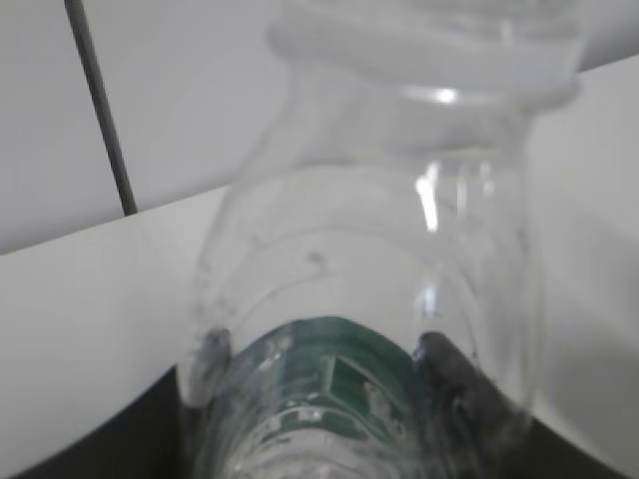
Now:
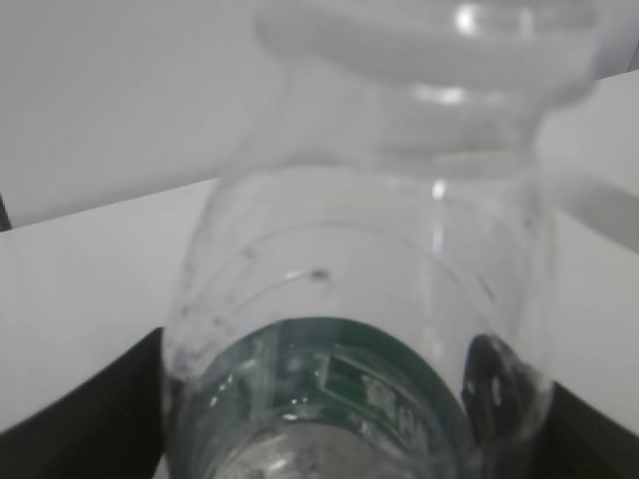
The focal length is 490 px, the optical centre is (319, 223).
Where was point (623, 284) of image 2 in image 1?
[631, 276]
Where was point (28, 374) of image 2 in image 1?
[175, 338]
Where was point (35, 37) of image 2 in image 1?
[161, 75]
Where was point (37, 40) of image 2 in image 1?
[162, 77]
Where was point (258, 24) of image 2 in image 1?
[330, 45]
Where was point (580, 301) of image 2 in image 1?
[592, 291]
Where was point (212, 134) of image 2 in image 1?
[287, 135]
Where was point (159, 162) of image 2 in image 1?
[244, 160]
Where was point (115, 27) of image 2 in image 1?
[219, 61]
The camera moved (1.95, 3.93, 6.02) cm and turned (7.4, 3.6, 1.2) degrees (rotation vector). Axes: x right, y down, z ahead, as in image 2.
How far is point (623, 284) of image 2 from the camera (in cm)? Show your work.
Match in image 1: (631, 276)
Lens distortion: small
With the camera's turn undone = (631, 276) rotated by (-7.4, -3.6, -1.2) degrees = (597, 332)
Shift in y = 332 - 284 = 48 px
Pixels from centre = 332 - 223 = 109 px
Depth = (focal length · move down - pixels from centre · move ahead) / shift = (490 · 3.93 - 109 · 6.02) / 48 = (1925.7 - 656.18) / 48 = 1269.52 / 48 = 26.4 cm
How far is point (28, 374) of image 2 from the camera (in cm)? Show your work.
Match in image 1: (175, 338)
Lens distortion: small
With the camera's turn undone = (175, 338) rotated by (-7.4, -3.6, -1.2) degrees = (137, 414)
Shift in x = 137 - 28 = 109 px
Pixels from centre = 137 - 319 = -182 px
Depth = (focal length · move right - pixels from centre · move ahead) / shift = (490 · 1.95 - (-182) · 6.02) / 109 = (955.5 - (-1095.64)) / 109 = 2051.14 / 109 = 18.8 cm
